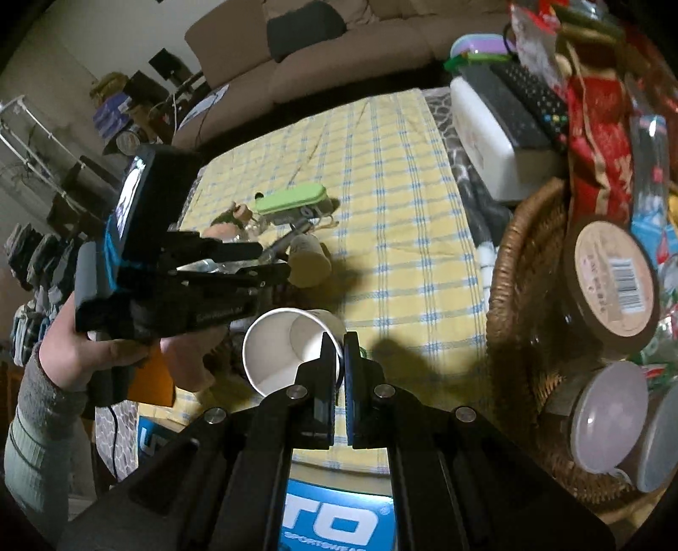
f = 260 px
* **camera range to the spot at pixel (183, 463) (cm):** 4.7
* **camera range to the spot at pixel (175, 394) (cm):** 31.2
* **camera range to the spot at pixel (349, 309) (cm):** 27.2
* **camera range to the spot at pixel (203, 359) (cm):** 26.5
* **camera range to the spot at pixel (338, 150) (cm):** 39.5
